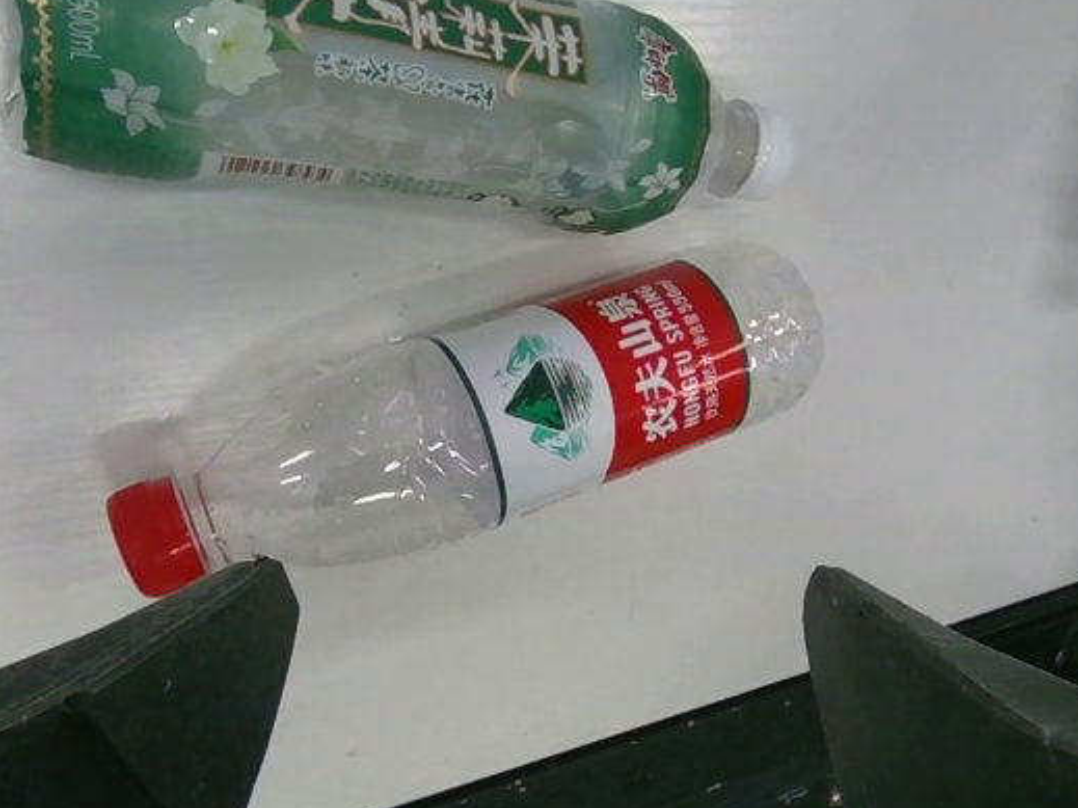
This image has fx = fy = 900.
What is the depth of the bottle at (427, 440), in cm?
27.2
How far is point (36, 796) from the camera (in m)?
0.080
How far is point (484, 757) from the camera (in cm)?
36.7
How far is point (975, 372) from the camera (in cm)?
43.4
